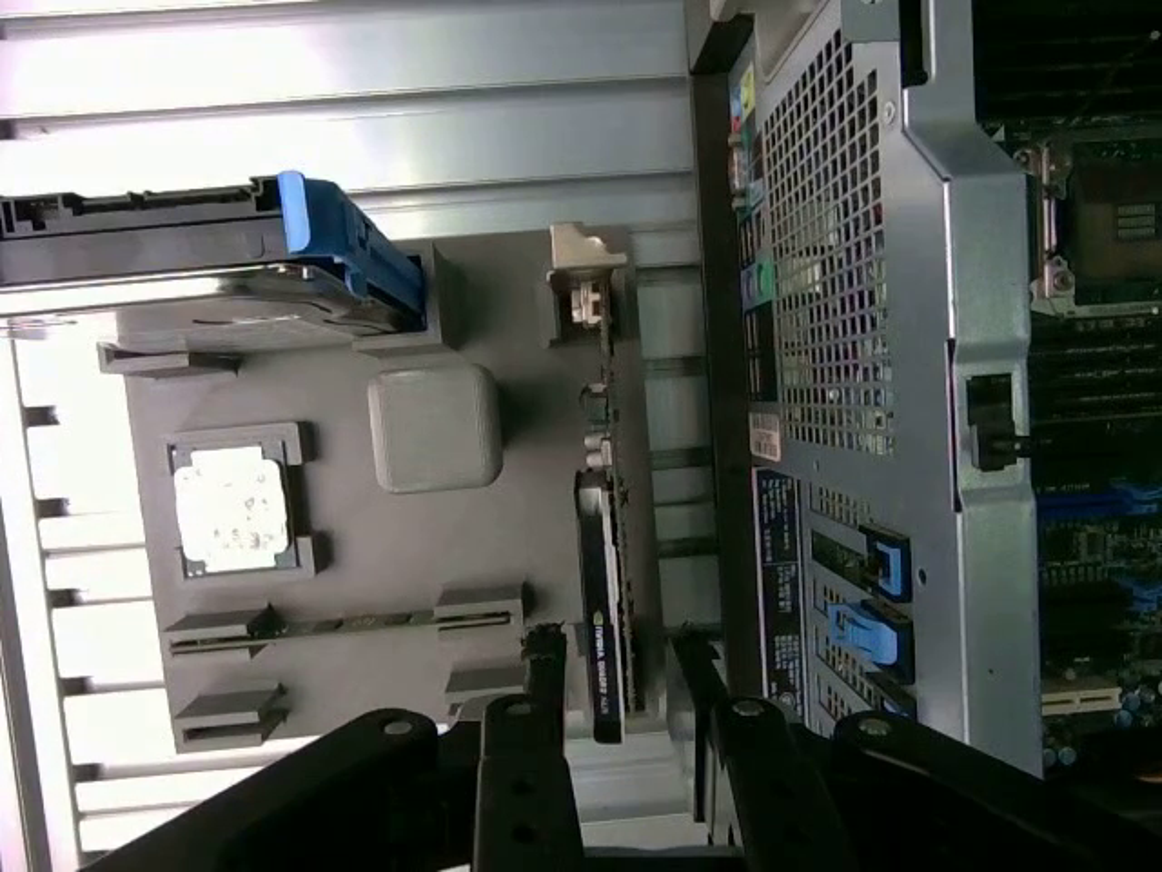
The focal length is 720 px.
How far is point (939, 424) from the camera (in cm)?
15.1
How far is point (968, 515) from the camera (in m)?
0.146
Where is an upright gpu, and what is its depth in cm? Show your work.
Location: (603, 547)
Opposite edges: (592, 469), (612, 742)
Size in the image = sqrt((612 - 592)^2 + (742 - 469)^2) = 274 px
Actual size ≈ 9.2 cm
Distance = focal length * actual size / size in the image = 720 * 9.2 / 274 = 24.2 cm
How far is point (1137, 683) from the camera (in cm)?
30.5
